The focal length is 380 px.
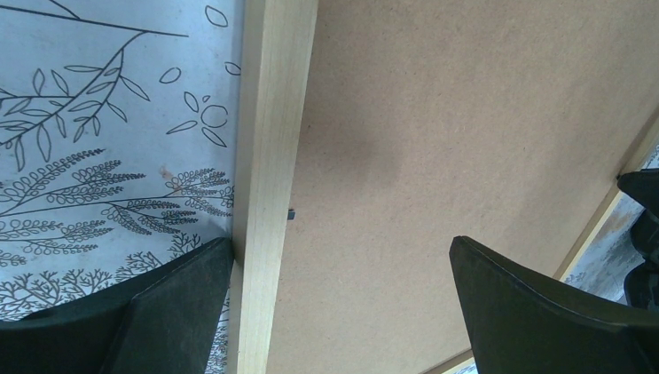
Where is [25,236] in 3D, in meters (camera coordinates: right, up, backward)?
(-0.089, -0.015, -0.114)

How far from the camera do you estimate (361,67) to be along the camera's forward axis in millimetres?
132

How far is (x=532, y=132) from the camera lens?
0.20 metres

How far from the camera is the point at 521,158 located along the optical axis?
21.3 centimetres

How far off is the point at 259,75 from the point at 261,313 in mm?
104

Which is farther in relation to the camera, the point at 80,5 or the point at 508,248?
the point at 508,248

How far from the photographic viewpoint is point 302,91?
0.396 feet

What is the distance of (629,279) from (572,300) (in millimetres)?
525

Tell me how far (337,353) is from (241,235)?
129 mm

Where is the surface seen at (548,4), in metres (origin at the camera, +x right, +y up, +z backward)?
(0.093, 0.077, -0.157)

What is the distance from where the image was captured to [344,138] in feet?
0.48

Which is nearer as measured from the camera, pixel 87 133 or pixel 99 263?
pixel 87 133

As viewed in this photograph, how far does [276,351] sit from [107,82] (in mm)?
153

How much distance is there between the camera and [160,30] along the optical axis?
4.02 inches

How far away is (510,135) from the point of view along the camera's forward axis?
195 mm

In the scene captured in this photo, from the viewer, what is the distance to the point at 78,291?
13.2 cm

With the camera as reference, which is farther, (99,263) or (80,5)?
(99,263)

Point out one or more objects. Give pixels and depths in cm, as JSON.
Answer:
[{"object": "board", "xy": [466, 91], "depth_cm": 16.3}]
